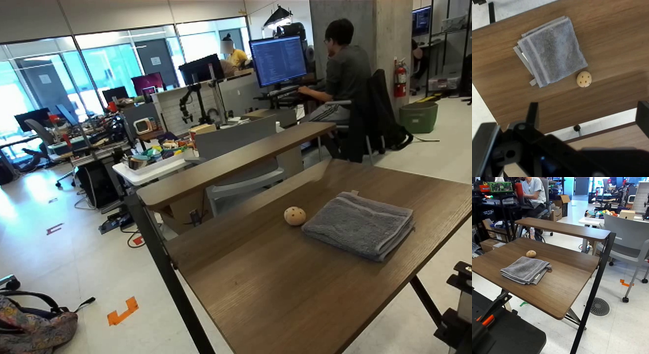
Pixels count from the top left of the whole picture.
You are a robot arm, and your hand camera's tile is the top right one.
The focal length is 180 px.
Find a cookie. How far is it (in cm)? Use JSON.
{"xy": [584, 79], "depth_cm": 57.9}
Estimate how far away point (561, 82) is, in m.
0.613
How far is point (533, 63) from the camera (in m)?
0.561
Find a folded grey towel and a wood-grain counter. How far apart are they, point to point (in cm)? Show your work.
Folded grey towel: at (555, 52), depth ≈ 54.7 cm
Wood-grain counter: at (617, 49), depth ≈ 56.7 cm
Gap in the image plane ≈ 19.4 cm
Depth gap = 56.7 − 54.7 = 2.0 cm
Straight-line distance = √(gap in the image plane² + depth gap²) = √(19.4² + 2.0²) = 19.5 cm
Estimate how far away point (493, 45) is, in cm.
54.1
